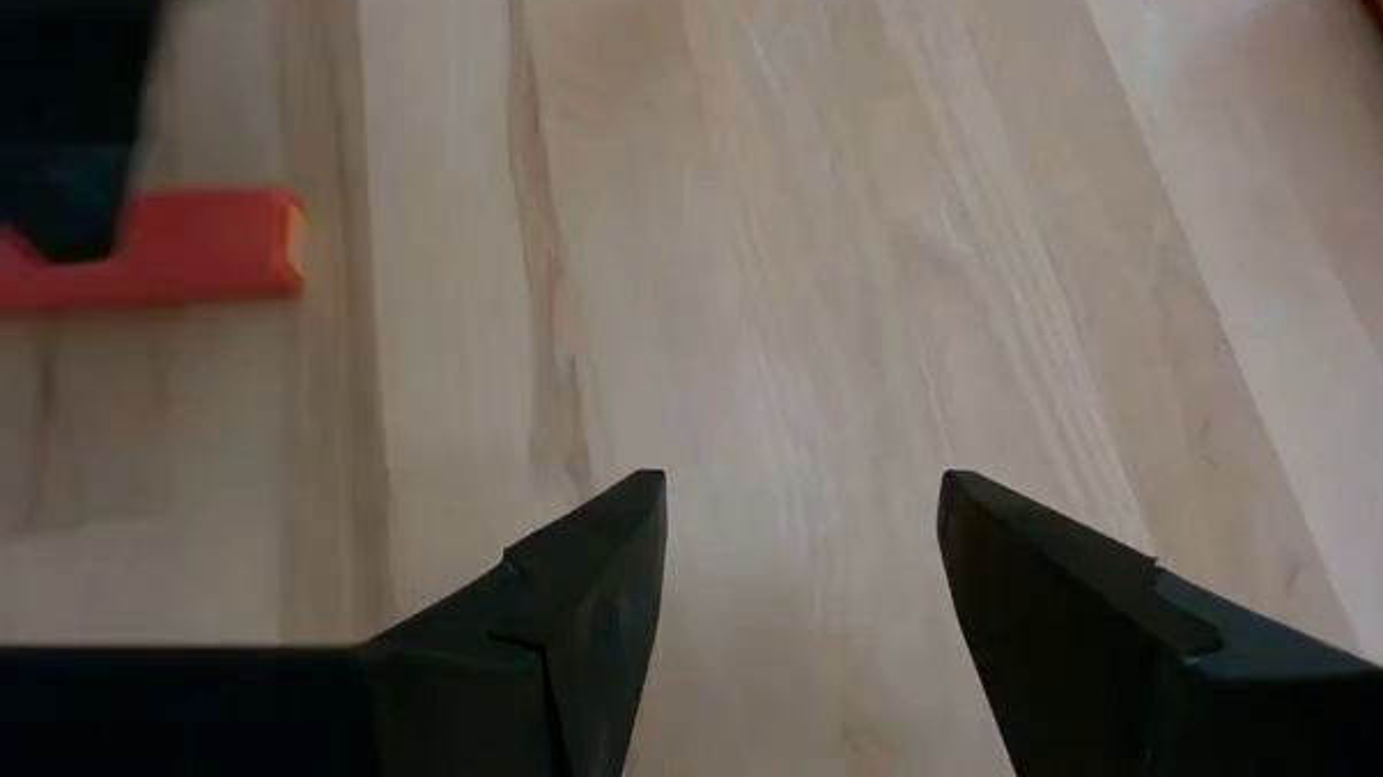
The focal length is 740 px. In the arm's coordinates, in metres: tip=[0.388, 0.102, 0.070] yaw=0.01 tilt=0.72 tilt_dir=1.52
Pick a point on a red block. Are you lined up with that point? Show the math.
Red block: at (212, 240)
Going straight down, the gripper lands at: (765, 552)
Error right in the image ≈ -0.133 m
Error up in the image ≈ 0.067 m
Image right, in the arm's axes = (cos(yaw), sin(yaw)) = (cos(0.01), sin(0.01)) = (1.000, 0.010)
Image up, in the arm's axes = (-sin(yaw), cos(yaw)) = (-0.010, 1.000)
Move = error right · image right + error up · image up = -0.133 · (1.000, 0.010) + 0.067 · (-0.010, 1.000) = (-0.134, 0.066) m
Target = tip + move = (0.388, 0.102) + (-0.134, 0.066) = (0.254, 0.168) m
Distance to move = √((-0.134)² + 0.066²) = 0.149 m
Lined up (within 0.02 m)? 0.149 ≥ 0.02, so no
